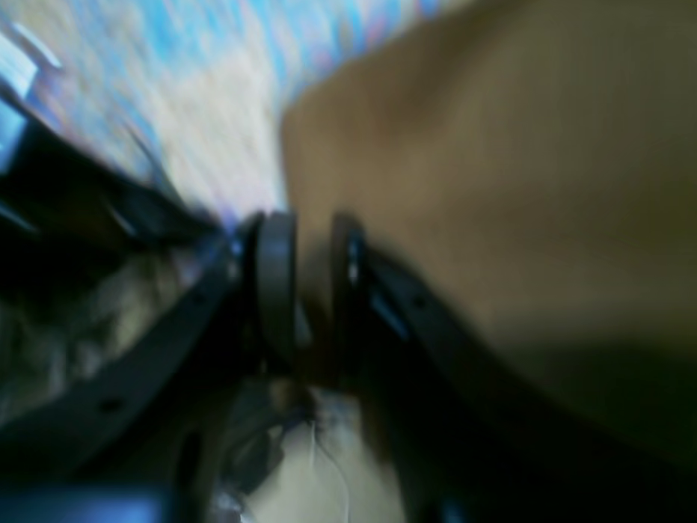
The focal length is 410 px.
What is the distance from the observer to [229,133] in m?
0.213

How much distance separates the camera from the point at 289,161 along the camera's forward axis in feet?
0.630

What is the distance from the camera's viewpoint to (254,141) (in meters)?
0.207

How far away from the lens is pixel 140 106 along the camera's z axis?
0.240 m

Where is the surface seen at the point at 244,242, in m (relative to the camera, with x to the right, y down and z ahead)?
(-0.025, -0.005, 0.096)

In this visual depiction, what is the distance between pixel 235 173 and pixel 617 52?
6.51 inches

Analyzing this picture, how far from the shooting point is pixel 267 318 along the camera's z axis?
0.096 metres

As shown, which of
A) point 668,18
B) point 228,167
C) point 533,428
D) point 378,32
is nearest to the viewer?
point 533,428

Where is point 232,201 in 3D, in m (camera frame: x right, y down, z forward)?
(-0.063, -0.032, 0.214)

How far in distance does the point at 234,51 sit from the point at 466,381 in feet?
0.690

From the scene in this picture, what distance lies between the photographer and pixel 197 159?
22.2 cm

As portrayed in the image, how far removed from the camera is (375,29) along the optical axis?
0.180 meters

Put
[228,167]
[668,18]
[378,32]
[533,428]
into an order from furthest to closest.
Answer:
[228,167] > [378,32] > [668,18] > [533,428]

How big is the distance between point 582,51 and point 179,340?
0.162 metres

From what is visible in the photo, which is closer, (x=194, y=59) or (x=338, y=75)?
(x=338, y=75)

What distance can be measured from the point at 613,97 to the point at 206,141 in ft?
0.598

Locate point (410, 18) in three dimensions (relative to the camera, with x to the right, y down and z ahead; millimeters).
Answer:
(25, -102, 174)

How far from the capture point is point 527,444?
5.2 cm

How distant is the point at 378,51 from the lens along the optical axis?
0.175m

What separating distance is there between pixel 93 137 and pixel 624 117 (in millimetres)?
288

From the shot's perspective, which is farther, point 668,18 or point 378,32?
point 378,32

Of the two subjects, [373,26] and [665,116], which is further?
[373,26]
